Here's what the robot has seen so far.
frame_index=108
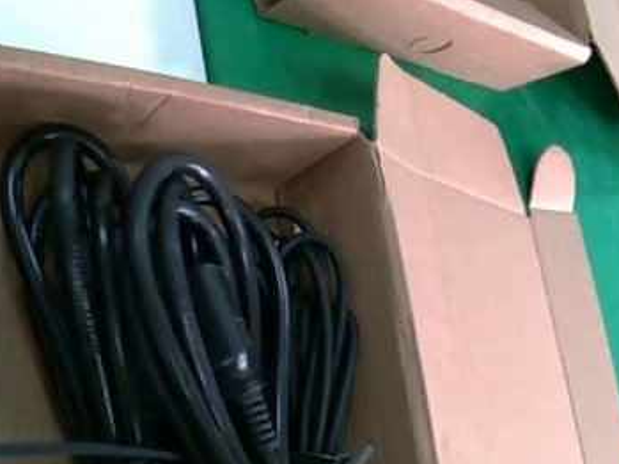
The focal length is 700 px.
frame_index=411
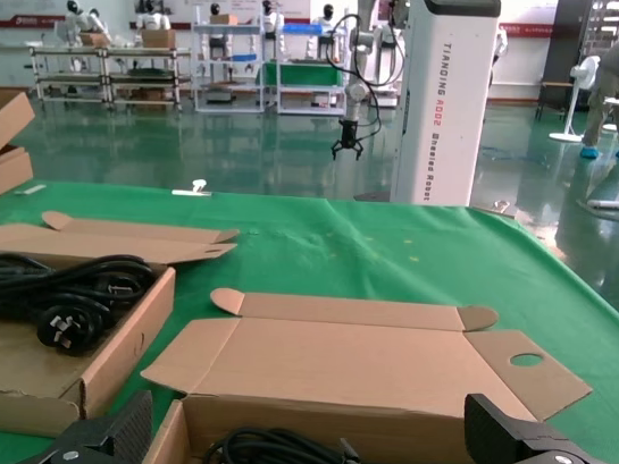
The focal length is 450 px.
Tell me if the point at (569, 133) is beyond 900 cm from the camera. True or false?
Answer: false
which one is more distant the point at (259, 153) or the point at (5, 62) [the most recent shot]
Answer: The farther one is the point at (5, 62).
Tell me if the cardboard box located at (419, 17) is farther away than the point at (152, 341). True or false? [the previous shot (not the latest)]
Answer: true
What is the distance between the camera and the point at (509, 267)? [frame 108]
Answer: About 34 cm.
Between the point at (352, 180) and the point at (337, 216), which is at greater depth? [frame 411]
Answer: It would be the point at (352, 180).
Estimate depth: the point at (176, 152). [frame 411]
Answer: That's 376 cm.
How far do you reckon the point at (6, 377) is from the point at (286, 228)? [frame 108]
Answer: I get 11 cm.
